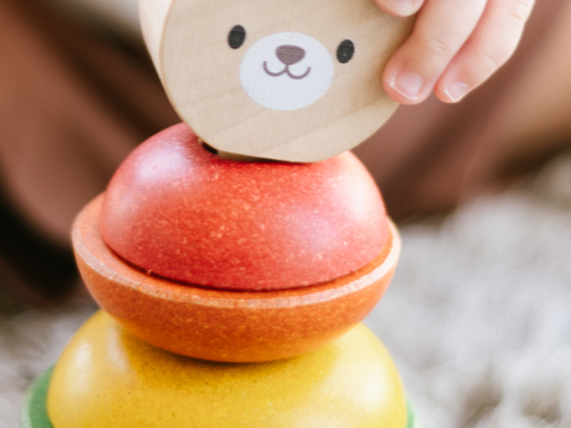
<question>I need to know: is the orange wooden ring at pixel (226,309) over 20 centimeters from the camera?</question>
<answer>Yes</answer>
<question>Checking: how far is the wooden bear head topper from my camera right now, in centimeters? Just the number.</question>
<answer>32.3</answer>
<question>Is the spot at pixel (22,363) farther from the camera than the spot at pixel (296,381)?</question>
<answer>Yes</answer>
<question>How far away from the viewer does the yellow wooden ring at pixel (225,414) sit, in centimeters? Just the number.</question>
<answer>33.9</answer>
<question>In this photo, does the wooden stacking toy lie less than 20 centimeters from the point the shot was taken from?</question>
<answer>No</answer>
